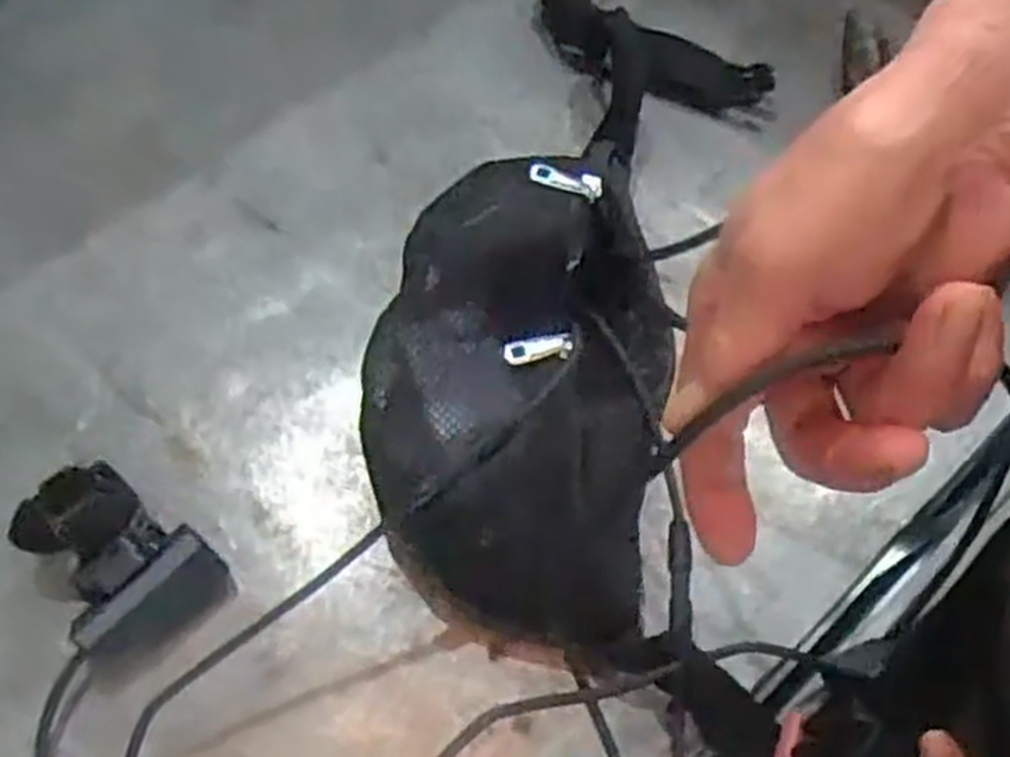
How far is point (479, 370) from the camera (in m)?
0.459
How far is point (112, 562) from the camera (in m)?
0.446
